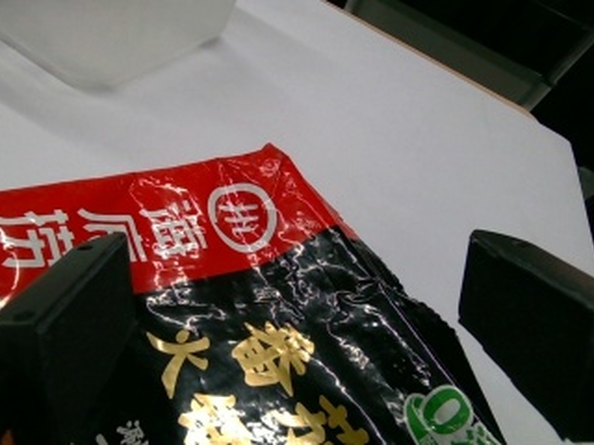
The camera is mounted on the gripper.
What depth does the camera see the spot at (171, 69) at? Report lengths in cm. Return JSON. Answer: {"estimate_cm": 22.9}
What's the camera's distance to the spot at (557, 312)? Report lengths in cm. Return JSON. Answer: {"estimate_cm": 7.1}
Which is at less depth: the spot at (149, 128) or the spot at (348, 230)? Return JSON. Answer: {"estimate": "spot at (348, 230)"}
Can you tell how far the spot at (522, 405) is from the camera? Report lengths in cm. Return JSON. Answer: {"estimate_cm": 16.9}
